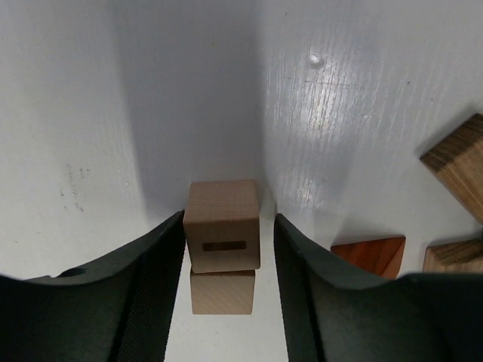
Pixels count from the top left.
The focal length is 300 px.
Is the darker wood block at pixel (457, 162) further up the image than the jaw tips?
Yes

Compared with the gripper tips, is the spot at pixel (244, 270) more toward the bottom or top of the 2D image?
Bottom

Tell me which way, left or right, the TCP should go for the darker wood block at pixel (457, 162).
Right!

